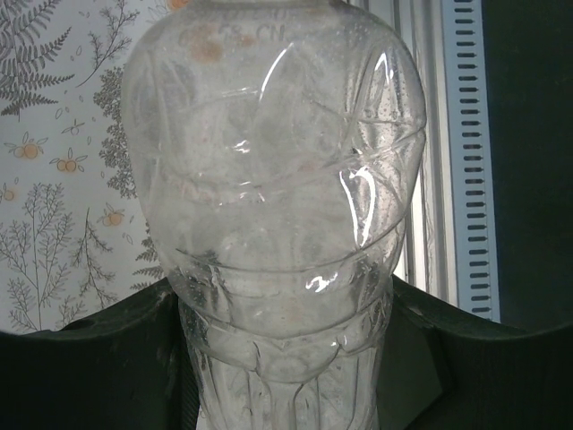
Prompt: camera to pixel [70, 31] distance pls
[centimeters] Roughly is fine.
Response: 31 cm

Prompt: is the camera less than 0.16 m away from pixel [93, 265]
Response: nope

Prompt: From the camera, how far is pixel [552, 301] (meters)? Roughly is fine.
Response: 0.33 m

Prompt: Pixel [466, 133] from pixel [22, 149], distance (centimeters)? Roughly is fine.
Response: 41 cm

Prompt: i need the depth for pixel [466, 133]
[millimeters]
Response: 333 mm

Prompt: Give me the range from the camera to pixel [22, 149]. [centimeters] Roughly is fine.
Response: 31 cm

